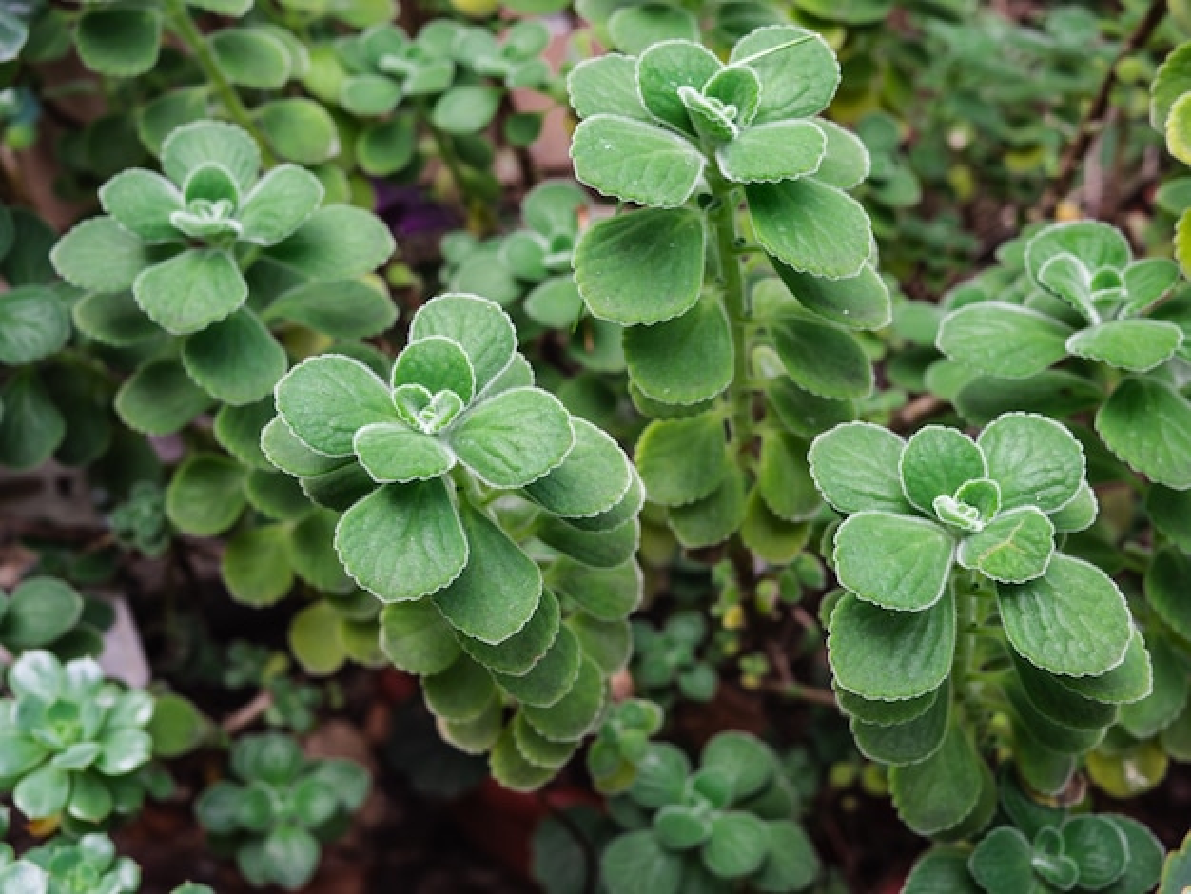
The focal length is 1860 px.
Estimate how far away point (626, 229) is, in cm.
57.9
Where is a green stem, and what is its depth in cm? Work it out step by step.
Location: (733, 305)
Edge pixels: (720, 177), (744, 444)
Apparent size = sqrt((744 - 720)^2 + (444 - 177)^2) = 268 px
Physical size ≈ 8.9 cm
Depth = focal length * physical size / apparent size = 1860 * 8.9 / 268 = 61.8 cm
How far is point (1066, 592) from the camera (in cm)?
54.2
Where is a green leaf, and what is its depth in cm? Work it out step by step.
Location: (489, 584)
Edge pixels: (486, 516), (493, 643)
Apparent size = sqrt((493 - 486)^2 + (643 - 516)^2) = 127 px
Physical size ≈ 3.8 cm
Depth = focal length * physical size / apparent size = 1860 * 3.8 / 127 = 55.7 cm
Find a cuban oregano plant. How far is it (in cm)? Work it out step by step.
Location: (723, 265)
Edge pixels: (704, 48), (758, 554)
Apparent size = sqrt((758 - 704)^2 + (554 - 48)^2) = 509 px
Physical size ≈ 16.2 cm
Depth = focal length * physical size / apparent size = 1860 * 16.2 / 509 = 59.2 cm
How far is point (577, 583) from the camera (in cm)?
63.4
